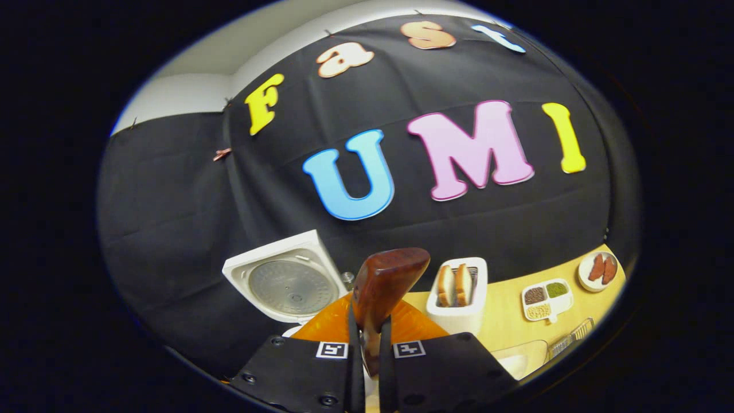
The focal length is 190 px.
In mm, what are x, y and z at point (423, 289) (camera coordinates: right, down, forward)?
(224, 361, 651)

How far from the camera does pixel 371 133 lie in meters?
0.559

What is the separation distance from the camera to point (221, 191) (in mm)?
797

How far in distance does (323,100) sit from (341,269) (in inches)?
30.96

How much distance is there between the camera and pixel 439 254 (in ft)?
1.962

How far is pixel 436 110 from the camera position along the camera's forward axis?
46.5 cm

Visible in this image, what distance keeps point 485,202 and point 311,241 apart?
0.518 metres

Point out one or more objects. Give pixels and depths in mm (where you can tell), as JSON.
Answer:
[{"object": "cooker lid", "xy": [287, 283], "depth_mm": 324}, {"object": "clear container", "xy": [519, 355]}, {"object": "bread slice", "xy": [459, 295], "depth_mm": 303}, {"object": "wire rack", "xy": [570, 336]}]

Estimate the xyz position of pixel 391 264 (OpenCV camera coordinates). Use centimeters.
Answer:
(1.0, 2.6, 7.5)

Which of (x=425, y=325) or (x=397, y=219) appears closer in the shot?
(x=425, y=325)

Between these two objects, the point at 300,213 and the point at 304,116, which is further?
the point at 300,213

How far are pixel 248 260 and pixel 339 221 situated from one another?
0.437 metres

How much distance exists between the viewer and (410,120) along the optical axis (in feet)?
1.663

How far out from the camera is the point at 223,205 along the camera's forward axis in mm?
836

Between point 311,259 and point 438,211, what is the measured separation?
0.423 m

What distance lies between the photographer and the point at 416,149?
0.530m

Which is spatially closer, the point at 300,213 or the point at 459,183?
the point at 459,183

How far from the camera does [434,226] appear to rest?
0.579 metres
